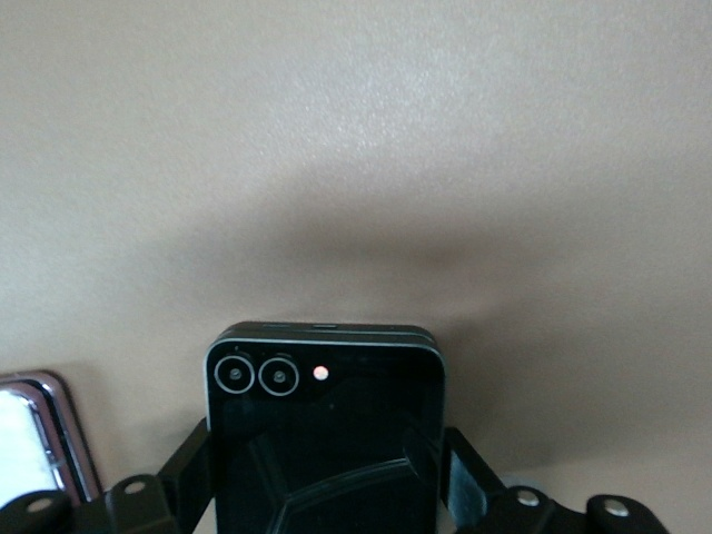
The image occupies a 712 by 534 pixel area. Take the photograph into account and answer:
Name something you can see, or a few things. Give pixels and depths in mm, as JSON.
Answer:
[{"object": "small black folded phone", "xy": [323, 423], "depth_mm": 130}]

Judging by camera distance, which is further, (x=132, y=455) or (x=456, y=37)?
(x=132, y=455)

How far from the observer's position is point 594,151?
119mm

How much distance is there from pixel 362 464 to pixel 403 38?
0.408 feet

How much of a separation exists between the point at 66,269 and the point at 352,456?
0.361 feet

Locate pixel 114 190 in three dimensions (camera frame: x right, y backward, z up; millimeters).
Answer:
(-76, -133, 25)

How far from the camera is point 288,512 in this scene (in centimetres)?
13.6

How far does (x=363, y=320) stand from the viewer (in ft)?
0.44

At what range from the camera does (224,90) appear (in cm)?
12.4

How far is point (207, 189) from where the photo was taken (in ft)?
0.43

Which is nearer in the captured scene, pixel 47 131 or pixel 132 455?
pixel 47 131

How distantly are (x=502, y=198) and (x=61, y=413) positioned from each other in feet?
0.52

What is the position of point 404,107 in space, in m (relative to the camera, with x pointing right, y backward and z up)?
(0.013, -0.121, 0.046)

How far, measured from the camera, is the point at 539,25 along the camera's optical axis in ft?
0.37

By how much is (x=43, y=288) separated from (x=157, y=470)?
74mm

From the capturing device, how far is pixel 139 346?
5.64 inches

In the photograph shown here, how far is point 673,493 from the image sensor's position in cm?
13.8
